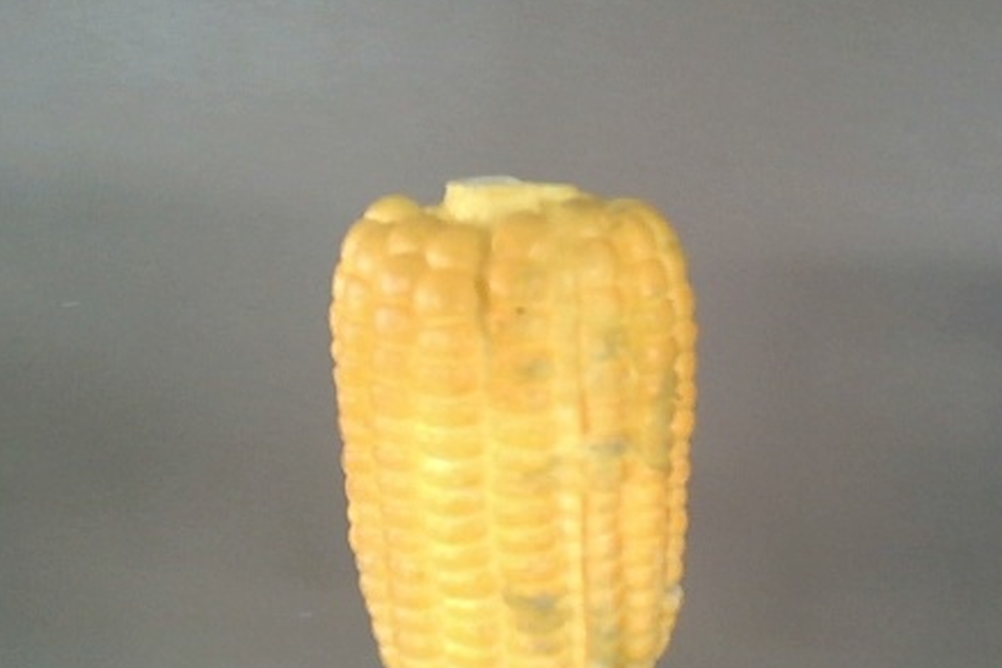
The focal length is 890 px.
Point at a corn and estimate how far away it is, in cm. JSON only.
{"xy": [515, 319], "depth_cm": 10.8}
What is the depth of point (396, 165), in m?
0.352
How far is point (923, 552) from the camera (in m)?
0.385
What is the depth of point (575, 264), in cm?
10.7
